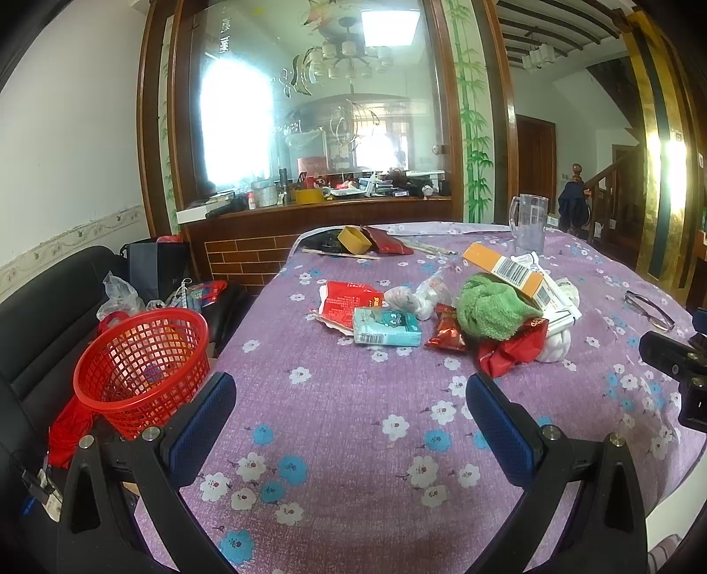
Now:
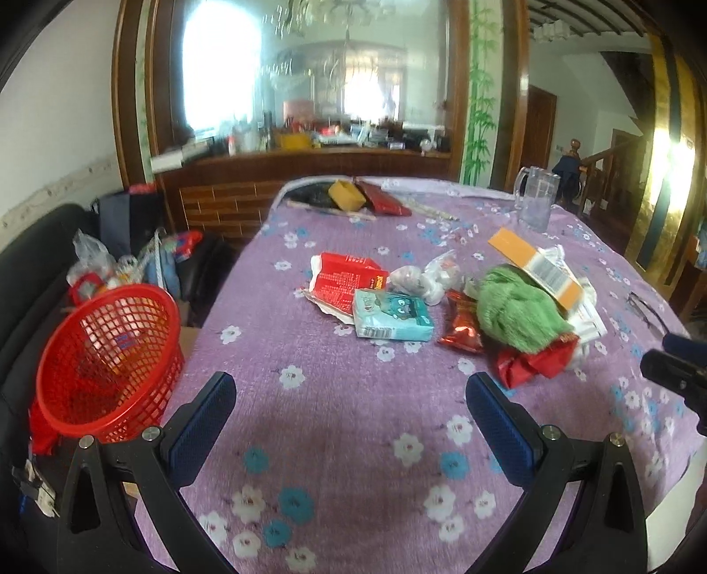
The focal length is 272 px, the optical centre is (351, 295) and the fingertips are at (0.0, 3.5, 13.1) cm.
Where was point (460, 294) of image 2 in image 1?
[447, 307]
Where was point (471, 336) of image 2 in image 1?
[453, 336]
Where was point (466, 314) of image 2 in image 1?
[449, 319]
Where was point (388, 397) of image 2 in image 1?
[380, 388]
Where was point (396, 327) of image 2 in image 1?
[387, 333]
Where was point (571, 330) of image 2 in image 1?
[536, 313]
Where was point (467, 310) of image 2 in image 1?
[450, 316]
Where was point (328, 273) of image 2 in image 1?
[333, 298]
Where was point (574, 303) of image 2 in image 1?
[540, 292]
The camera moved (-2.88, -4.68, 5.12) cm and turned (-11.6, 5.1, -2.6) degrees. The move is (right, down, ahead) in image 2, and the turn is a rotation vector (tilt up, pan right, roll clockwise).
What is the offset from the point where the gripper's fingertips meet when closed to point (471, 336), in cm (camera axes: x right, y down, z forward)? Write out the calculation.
Match in image 1: (453, 336)
Lens distortion: small
Corrected for the turn = (453, 336) rotated by (11.6, -5.1, 2.6) degrees = (425, 284)
Disparity in y = 284 - 336 = -52 px
Pixels from centre = 284 - 295 = -11 px
Depth = (focal length * move down - pixels from centre * move ahead) / disparity = (272 * (-4.68) - (-11) * 5.12) / (-52) = (-1272.96 - (-56.32)) / (-52) = -1216.64 / (-52) = 23.4 cm
Right of the camera ~ 11.1 cm
Down from the camera ~ 3.8 cm
Offset = (right, down, depth) - fingertips = (11.1, 3.8, 23.4) - (0.0, 3.5, 13.1) = (11.1, 0.3, 10.3) cm
If I closed now, would that point be between the fingertips? no
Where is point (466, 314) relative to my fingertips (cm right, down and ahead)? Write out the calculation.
Match in image 1: (449, 319)
Lens distortion: small
Corrected for the turn = (449, 319) rotated by (11.6, -5.1, 2.6) degrees = (423, 268)
Disparity in y = 268 - 314 = -46 px
Pixels from centre = 268 - 295 = -27 px
Depth = (focal length * move down - pixels from centre * move ahead) / disparity = (272 * (-4.68) - (-27) * 5.12) / (-46) = (-1272.96 - (-138.24)) / (-46) = -1134.72 / (-46) = 24.7 cm
Right of the camera ~ 11.1 cm
Down from the camera ~ 1.8 cm
Offset = (right, down, depth) - fingertips = (11.1, 1.8, 24.7) - (0.0, 3.5, 13.1) = (11.1, -1.7, 11.6) cm
If I closed now, would that point be between the fingertips? no
